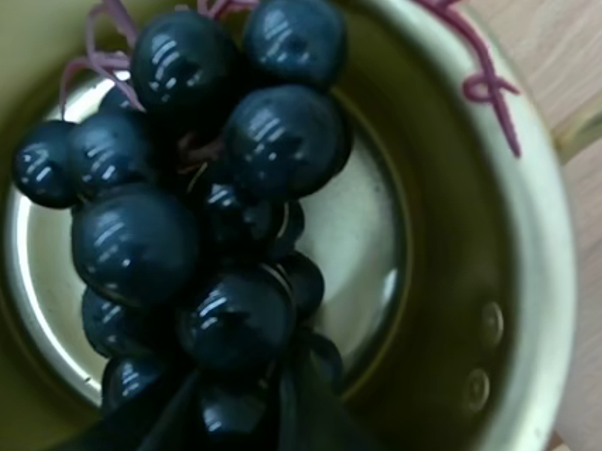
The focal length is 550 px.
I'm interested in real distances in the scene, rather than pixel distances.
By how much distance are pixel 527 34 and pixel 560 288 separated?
98mm

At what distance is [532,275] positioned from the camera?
0.327 ft

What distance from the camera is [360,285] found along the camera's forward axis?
0.170 m

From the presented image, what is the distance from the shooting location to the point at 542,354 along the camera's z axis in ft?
0.330

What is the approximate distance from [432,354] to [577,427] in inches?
3.19

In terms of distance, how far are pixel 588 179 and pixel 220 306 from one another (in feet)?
0.433

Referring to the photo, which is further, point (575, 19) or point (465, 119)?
point (575, 19)

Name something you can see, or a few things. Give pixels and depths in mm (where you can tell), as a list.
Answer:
- pot (522, 233): 99 mm
- grapes (198, 202)

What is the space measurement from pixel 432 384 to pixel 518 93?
2.95 inches

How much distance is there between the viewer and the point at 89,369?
16.7cm

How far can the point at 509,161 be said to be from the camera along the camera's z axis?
0.098 m

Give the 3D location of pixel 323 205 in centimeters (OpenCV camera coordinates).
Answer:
(0.7, -0.6, 16.7)

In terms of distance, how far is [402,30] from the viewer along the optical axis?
0.328 ft

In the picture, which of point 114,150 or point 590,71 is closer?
point 114,150

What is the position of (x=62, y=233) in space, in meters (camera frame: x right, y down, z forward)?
(-0.071, 0.002, 0.166)

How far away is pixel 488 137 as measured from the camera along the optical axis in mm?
99

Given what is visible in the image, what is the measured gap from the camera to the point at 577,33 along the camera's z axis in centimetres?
16.4
